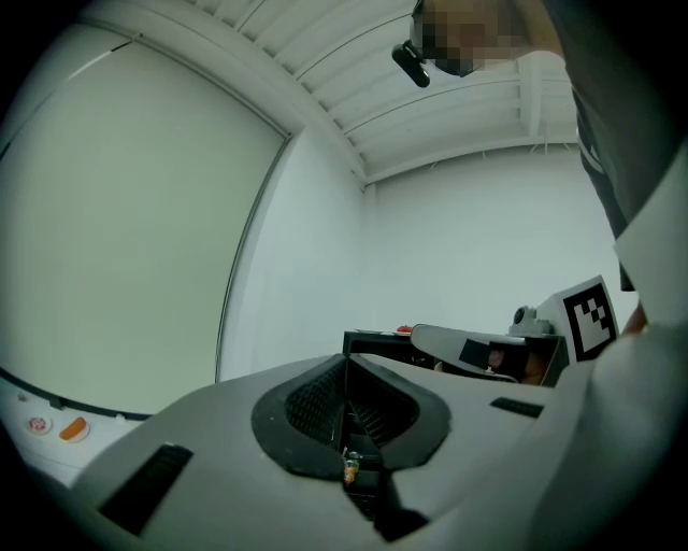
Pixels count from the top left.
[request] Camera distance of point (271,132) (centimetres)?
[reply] 101.7 cm
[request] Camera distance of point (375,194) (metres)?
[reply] 1.731 m
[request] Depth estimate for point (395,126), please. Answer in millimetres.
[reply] 1229 mm
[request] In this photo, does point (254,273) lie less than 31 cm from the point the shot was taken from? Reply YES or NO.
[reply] NO
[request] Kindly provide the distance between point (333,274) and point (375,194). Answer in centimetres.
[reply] 114.6 cm
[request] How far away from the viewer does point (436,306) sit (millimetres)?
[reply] 1142 mm
